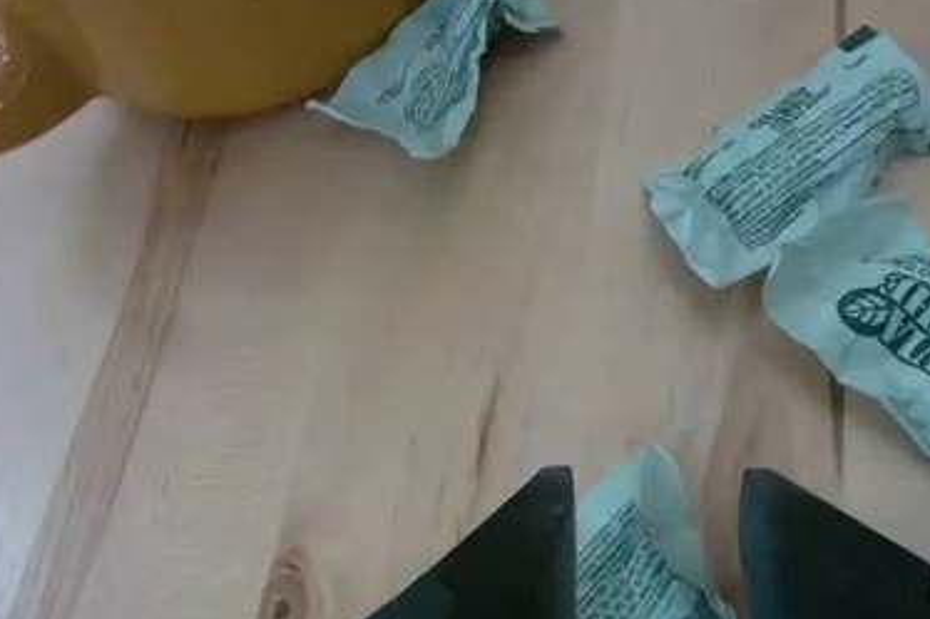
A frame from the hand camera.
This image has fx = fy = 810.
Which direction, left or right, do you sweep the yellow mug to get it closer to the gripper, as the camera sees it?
Right.
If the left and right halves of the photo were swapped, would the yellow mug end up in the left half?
No.
